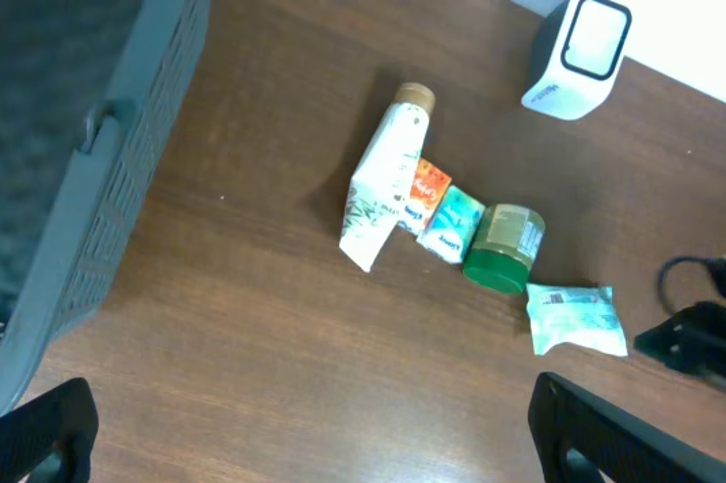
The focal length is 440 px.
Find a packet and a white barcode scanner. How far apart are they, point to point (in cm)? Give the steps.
Packet: pixel (573, 312), depth ~ 50.9 cm
White barcode scanner: pixel (578, 46), depth ~ 50.9 cm
Difference in the image plane ~ 31.0 cm
Depth difference = 50.9 - 50.9 = 0.0 cm
Total distance = sqrt(difference in the image plane**2 + depth difference**2) = sqrt(31.0**2 + 0.0**2) = 31.0 cm
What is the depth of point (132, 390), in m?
0.43
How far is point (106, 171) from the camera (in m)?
0.19
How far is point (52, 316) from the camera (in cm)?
18.4
